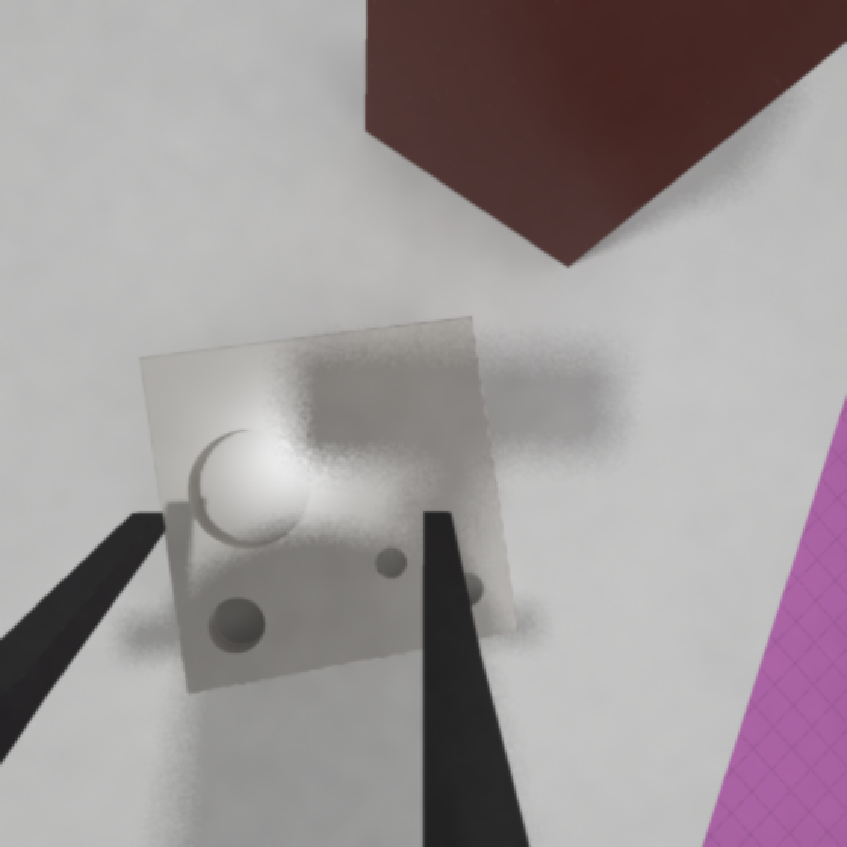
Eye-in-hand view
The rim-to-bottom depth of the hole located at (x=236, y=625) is 0.7 cm.
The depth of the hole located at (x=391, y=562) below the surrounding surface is 0.4 cm.
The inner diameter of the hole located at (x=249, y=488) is 3.0 cm.
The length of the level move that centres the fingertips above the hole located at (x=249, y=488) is 1.4 cm.
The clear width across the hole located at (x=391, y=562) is 0.8 cm.
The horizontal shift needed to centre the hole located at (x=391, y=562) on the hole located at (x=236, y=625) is 4.2 cm.
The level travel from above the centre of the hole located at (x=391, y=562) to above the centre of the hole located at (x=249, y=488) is 4.1 cm.
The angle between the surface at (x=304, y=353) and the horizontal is 0 degrees.
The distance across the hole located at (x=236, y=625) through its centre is 1.4 cm.
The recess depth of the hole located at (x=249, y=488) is 0.9 cm.
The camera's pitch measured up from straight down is 6 degrees.
